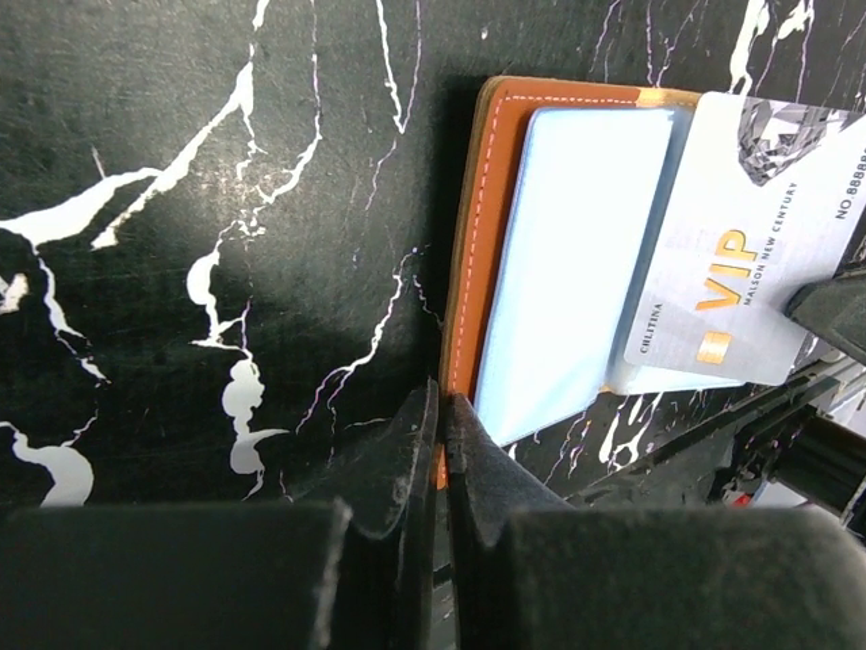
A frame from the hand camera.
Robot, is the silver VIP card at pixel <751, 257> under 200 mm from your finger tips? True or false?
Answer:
True.
